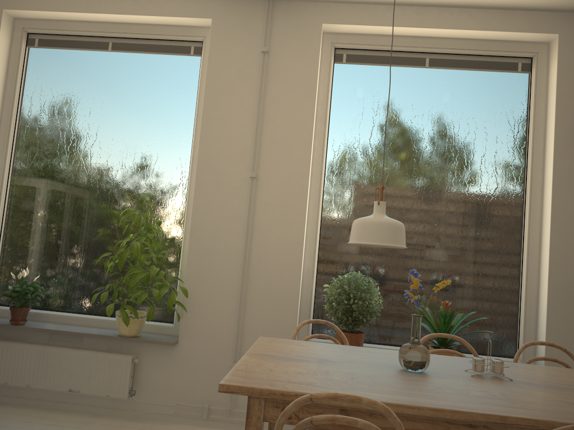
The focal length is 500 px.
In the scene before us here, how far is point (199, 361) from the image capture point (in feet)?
10.7

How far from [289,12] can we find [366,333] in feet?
7.43

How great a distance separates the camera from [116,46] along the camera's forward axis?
12.1ft

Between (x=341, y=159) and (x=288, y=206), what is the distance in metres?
0.53

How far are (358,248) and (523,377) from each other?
5.14ft

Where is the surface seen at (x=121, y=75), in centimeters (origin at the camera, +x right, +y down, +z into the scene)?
(-123, -101, 368)

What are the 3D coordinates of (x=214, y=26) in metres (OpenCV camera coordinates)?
(-0.51, -1.29, 3.47)

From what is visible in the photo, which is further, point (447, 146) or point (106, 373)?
point (447, 146)

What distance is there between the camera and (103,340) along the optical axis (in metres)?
3.33

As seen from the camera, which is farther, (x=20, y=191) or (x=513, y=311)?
(x=20, y=191)

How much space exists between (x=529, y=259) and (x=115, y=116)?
3.07 meters

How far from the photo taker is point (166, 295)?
138 inches

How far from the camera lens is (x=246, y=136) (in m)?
3.38

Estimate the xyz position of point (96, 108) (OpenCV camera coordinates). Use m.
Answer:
(-1.41, -0.76, 3.67)

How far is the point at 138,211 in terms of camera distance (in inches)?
134

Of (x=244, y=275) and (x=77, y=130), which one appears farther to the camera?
(x=77, y=130)

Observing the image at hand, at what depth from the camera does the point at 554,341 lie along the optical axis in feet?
10.1

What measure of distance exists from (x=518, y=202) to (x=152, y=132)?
2.61 metres

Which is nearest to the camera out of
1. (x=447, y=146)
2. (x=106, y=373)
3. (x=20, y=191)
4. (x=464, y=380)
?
(x=464, y=380)

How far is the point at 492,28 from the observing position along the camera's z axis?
3.30 metres

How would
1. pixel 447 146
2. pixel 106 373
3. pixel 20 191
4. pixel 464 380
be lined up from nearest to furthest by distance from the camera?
pixel 464 380 < pixel 106 373 < pixel 447 146 < pixel 20 191

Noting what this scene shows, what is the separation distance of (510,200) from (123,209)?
2707mm

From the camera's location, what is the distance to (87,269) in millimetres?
3566
